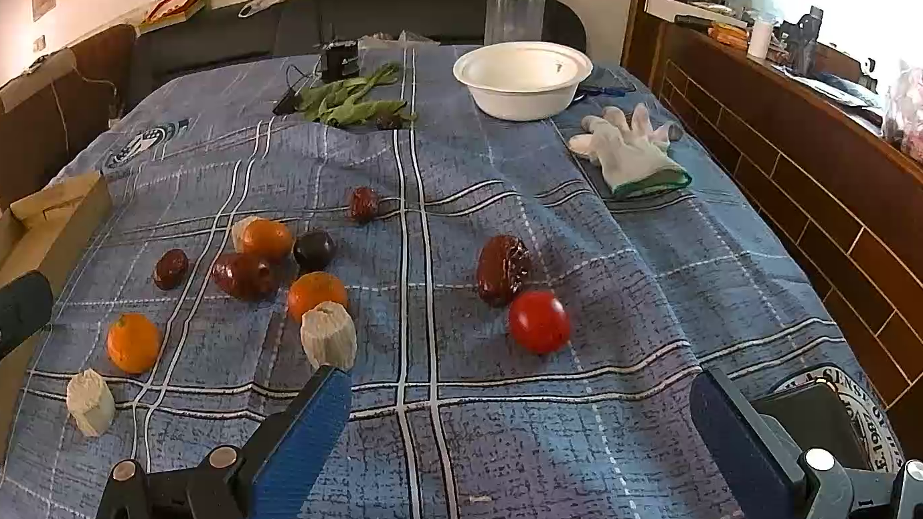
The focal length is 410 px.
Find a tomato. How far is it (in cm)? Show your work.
Position in the image: (539, 321)
Edge pixels: (523, 293), (552, 351)
Apparent size = √((552 - 523)² + (351 - 293)²) = 65 px
Real size ≈ 3.2 cm
Distance = focal length × real size / apparent size = 410 × 3.2 / 65 = 20.2 cm
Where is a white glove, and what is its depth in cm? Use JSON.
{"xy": [628, 152], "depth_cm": 33.4}
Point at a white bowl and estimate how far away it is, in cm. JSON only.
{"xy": [543, 67], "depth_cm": 45.4}
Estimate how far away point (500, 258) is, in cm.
22.2
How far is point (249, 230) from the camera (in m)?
0.213
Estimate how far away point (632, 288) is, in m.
0.217
